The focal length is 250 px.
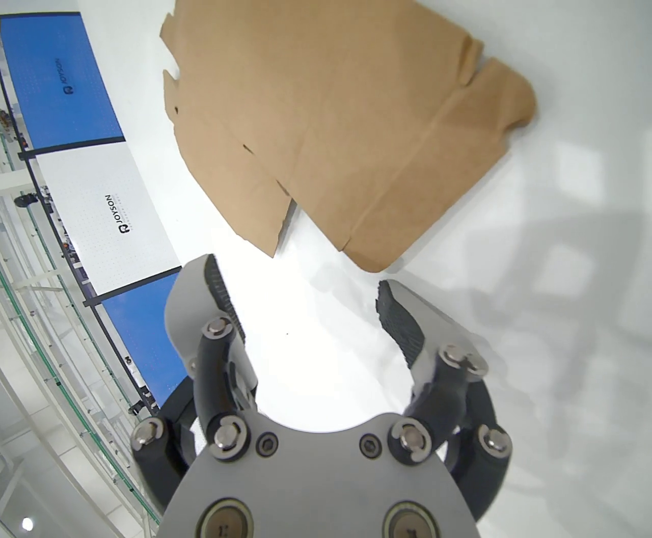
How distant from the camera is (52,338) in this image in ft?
13.13

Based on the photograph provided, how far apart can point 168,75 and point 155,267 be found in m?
2.82

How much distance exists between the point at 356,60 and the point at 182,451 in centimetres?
13.7

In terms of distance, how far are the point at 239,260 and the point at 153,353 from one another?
2876 mm

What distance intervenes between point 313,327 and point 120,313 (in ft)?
9.50

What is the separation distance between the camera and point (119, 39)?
0.27 metres

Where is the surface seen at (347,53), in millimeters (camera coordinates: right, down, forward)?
(11, -79, 83)

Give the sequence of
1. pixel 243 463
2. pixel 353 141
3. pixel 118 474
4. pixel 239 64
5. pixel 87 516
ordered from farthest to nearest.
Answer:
1. pixel 118 474
2. pixel 87 516
3. pixel 239 64
4. pixel 353 141
5. pixel 243 463

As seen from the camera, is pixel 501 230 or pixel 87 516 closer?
pixel 501 230

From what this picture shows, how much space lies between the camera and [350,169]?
0.335 ft

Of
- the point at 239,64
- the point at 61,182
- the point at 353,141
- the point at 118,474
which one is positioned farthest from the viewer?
the point at 118,474

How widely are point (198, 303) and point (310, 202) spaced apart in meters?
0.07

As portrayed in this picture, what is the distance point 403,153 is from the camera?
0.08 m

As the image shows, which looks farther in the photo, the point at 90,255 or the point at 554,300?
the point at 90,255

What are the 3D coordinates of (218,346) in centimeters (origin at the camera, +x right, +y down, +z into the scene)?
(-3.0, 2.1, 7.3)

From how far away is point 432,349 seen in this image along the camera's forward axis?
8.1 centimetres

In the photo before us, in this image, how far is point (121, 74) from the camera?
0.31 meters

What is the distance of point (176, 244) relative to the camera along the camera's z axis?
445mm

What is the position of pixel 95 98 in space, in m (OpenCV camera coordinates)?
(-2.231, -1.779, 2.241)

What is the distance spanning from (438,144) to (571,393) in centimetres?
9.5

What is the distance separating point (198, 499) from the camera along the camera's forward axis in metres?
0.05

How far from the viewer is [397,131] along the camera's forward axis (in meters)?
0.08

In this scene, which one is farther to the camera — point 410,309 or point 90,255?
point 90,255
